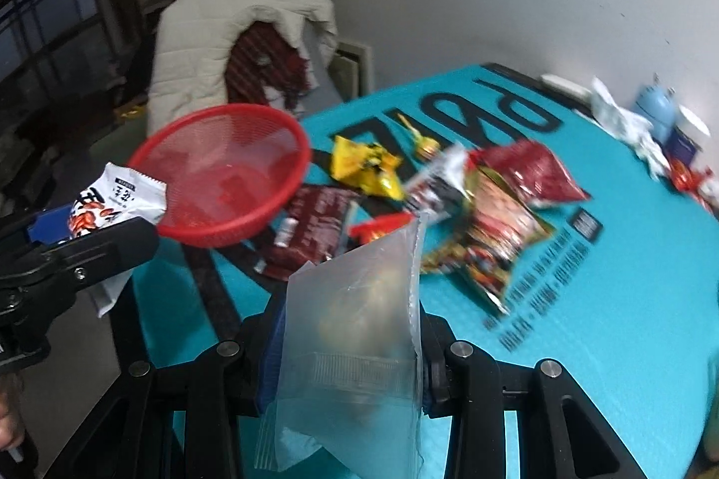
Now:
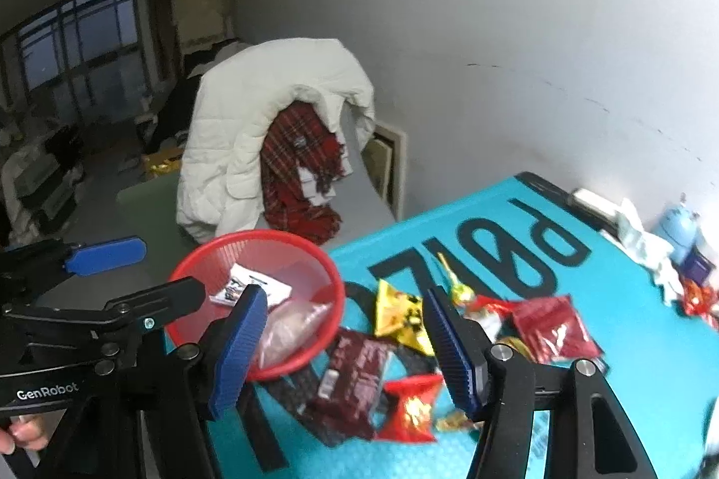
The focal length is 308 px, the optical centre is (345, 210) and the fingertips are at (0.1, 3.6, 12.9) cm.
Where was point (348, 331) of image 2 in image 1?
[307, 185]
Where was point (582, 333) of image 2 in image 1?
[564, 175]
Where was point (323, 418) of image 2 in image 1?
[283, 273]
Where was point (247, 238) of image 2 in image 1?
[205, 116]
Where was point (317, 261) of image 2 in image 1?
[277, 126]
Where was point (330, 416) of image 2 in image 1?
[290, 270]
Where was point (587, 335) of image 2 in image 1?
[568, 175]
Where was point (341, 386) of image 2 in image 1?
[299, 232]
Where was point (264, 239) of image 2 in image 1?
[222, 115]
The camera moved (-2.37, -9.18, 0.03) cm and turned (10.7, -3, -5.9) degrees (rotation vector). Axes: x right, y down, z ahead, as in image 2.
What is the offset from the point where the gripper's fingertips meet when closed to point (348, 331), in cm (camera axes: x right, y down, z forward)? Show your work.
Match in image 1: (307, 185)
Lens distortion: too large to triangulate
Estimated depth ≈ 28.5 cm
Right of the camera ≈ 0.3 cm
Down from the camera ≈ 11.9 cm
Offset = (right, down, depth) - fingertips = (0.3, 11.9, 28.5) - (0.1, 3.6, 12.9) = (0.2, 8.3, 15.6) cm
Between the fingers? no
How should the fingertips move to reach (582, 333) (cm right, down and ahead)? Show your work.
Match in image 1: (564, 175)
Lens distortion: too large to triangulate
Estimated depth ≈ 21.5 cm
Right of the camera ≈ 23.1 cm
Down from the camera ≈ 12.0 cm
Offset = (right, down, depth) - fingertips = (23.1, 12.0, 21.5) - (0.1, 3.6, 12.9) = (23.0, 8.4, 8.6) cm
Between the fingers? no
